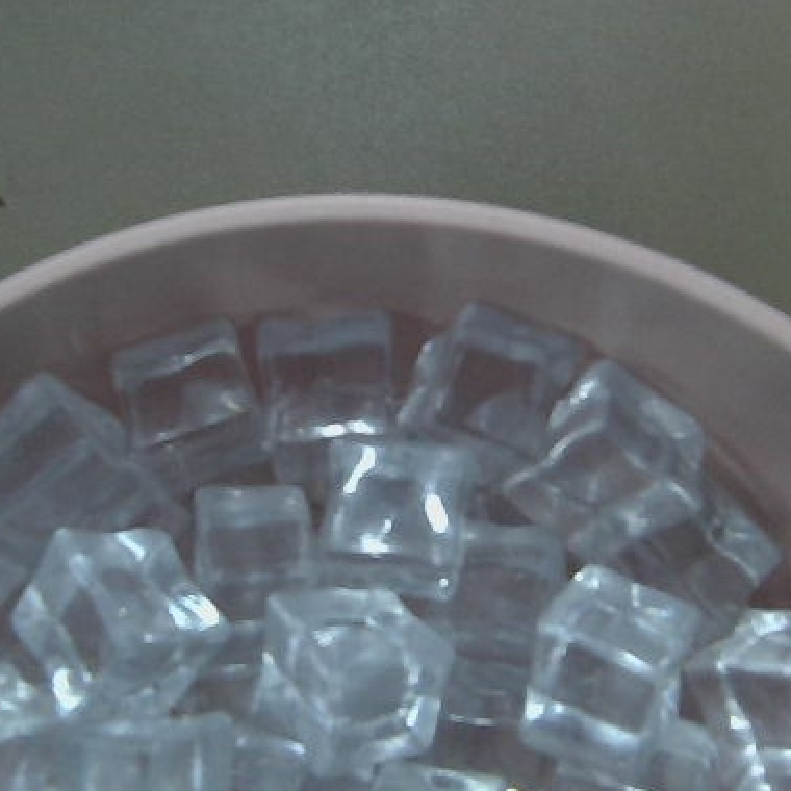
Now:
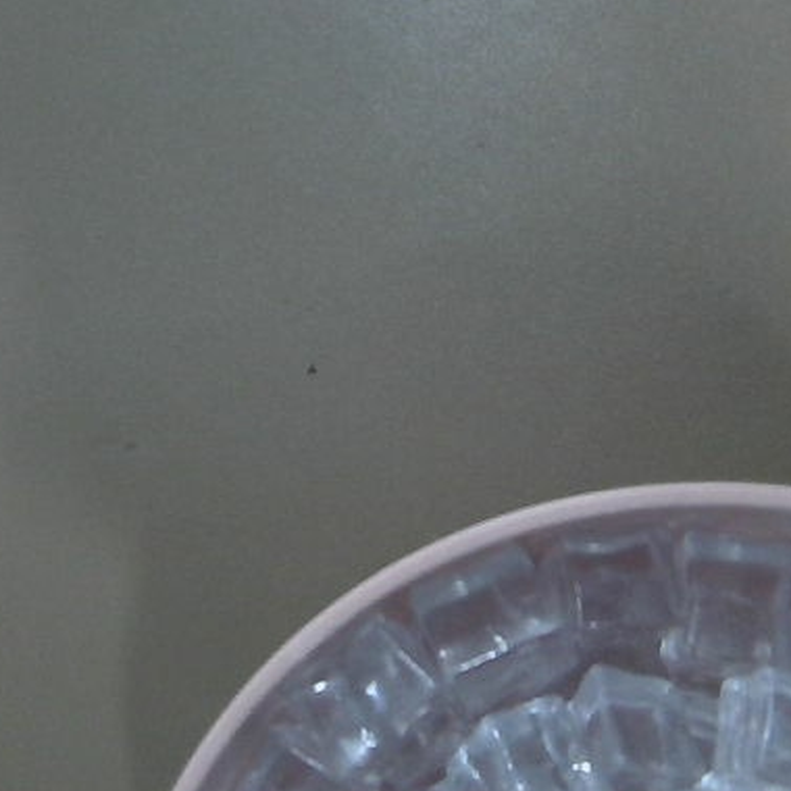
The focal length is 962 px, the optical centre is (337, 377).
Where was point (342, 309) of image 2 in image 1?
[30, 134]
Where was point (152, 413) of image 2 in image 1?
out of view
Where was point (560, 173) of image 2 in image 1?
out of view
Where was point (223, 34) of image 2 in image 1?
out of view
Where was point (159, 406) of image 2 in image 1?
out of view
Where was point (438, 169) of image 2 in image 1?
out of view
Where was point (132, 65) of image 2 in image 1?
out of view
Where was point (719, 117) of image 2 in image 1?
out of view
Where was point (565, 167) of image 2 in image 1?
out of view
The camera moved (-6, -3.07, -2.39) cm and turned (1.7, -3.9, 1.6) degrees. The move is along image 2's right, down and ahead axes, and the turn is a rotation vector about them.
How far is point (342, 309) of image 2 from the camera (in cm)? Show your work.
Same point in image 1: (30, 134)
Lens distortion: small
Without the rotation = (30, 134) rotated by (-1.7, 3.9, -1.6) degrees = (96, 176)
Disparity in x = 96 − 342 = -246 px
Pixels from centre = 96 − 337 = -241 px
Depth = (focal length × move right − pixels from centre × move ahead) / disparity = (962 × (-6) − (-241) × (-2.39)) / (-246) = (-5772 − 575.99) / (-246) = -6347.99 / (-246) = 25.8 cm
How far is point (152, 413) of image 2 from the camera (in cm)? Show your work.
Same point in image 1: out of view, so can't triangulate
Depth ≈ 26.5 cm
